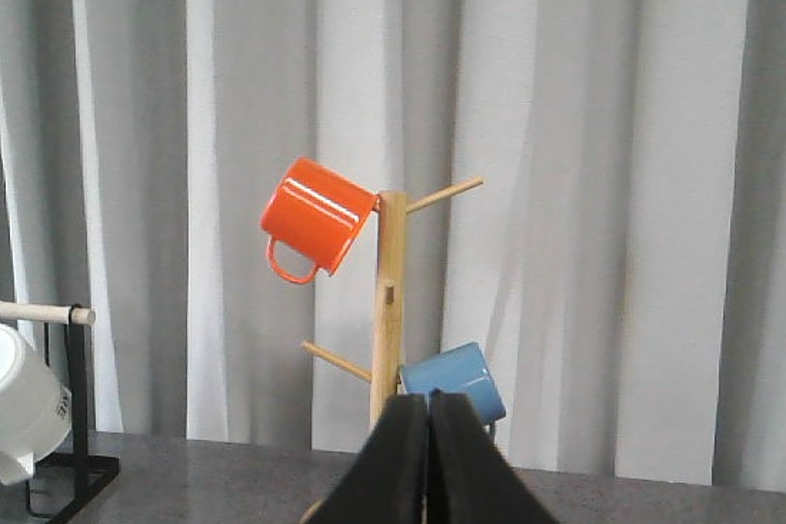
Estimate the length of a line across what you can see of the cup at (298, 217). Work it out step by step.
True size ≈ 6.6 cm
Edge pixels: (270, 200), (348, 247)
Size in pixels = sqrt((348 - 270)^2 + (247 - 200)^2) = 91 px
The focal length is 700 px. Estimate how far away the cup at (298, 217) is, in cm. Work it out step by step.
Distance from the camera = focal length * true size / size in pixels = 700 * 6.6 / 91 = 50.8 cm
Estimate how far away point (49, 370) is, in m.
0.567
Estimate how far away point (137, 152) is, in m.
0.711
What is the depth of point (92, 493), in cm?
62.3
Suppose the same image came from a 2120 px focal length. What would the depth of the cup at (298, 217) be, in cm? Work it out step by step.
Distance from the camera = focal length * true size / size in pixels = 2120 * 6.6 / 91 = 153.8 cm
